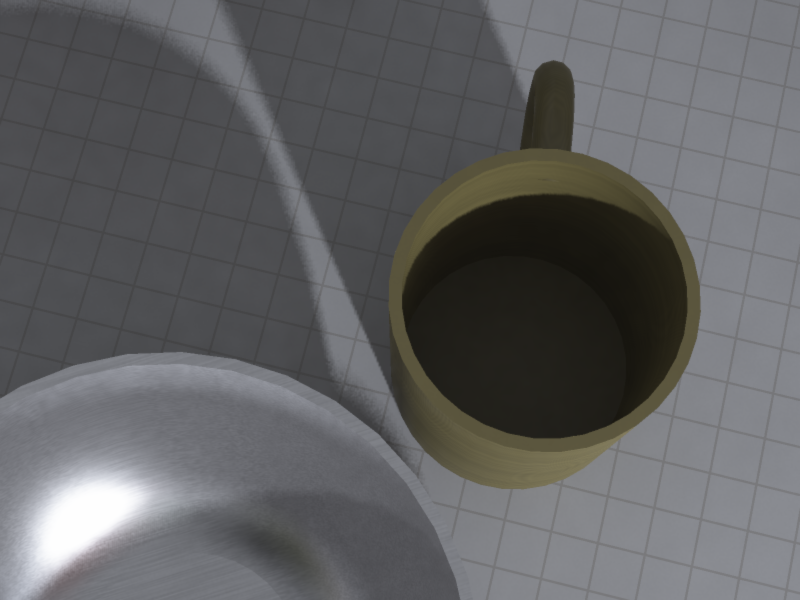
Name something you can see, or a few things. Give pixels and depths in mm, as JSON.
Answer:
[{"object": "mug", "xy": [538, 306], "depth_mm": 396}]

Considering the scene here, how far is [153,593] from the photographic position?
1.237 feet

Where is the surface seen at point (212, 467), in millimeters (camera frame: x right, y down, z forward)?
(-52, 46, 373)

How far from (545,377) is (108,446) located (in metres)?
0.125

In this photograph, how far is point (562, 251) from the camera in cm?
38.4

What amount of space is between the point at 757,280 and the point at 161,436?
0.592 ft

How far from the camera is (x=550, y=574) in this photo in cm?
38.2

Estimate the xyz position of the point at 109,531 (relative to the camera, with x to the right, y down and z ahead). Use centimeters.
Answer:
(-8.1, 6.5, 37.8)

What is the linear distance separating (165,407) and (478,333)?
0.095 m

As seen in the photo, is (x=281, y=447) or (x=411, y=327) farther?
(x=411, y=327)

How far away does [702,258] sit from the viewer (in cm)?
40.4

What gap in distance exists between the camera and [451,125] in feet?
1.356

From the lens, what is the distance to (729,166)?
0.410m

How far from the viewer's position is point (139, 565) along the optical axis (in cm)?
37.9

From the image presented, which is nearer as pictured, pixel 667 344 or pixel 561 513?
pixel 667 344

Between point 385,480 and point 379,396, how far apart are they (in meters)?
0.055

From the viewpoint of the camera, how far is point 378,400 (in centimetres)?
39.4

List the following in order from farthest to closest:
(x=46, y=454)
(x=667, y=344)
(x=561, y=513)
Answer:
(x=561, y=513) → (x=46, y=454) → (x=667, y=344)
